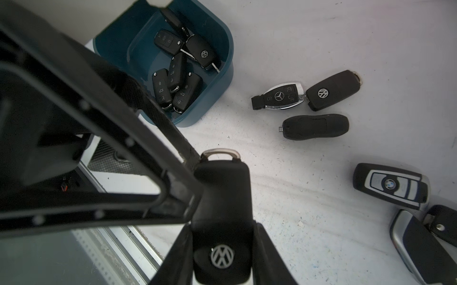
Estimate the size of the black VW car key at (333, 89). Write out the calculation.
Real span ≈ 7.2 cm
Edge pixels: (309, 101), (359, 77)
Apparent span = sqrt((359 - 309)^2 + (101 - 77)^2) = 55 px
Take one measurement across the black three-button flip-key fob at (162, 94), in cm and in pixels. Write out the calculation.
Real span ≈ 6.9 cm
Edge pixels: (158, 70), (166, 110)
Apparent span = sqrt((166 - 158)^2 + (110 - 70)^2) = 41 px
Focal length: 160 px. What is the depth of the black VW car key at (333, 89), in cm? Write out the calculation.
Distance from the camera = focal length * real span / apparent span = 160 * 7.2 / 55 = 20.9 cm
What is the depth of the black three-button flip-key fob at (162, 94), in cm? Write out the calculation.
Distance from the camera = focal length * real span / apparent span = 160 * 6.9 / 41 = 26.9 cm
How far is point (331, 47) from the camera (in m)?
0.24
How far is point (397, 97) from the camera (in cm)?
21.3
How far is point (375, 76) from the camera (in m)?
0.22
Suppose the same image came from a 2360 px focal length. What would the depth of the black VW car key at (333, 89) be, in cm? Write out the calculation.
Distance from the camera = focal length * real span / apparent span = 2360 * 7.2 / 55 = 308.9 cm
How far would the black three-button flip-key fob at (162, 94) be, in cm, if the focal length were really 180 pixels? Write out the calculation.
Distance from the camera = focal length * real span / apparent span = 180 * 6.9 / 41 = 30.3 cm
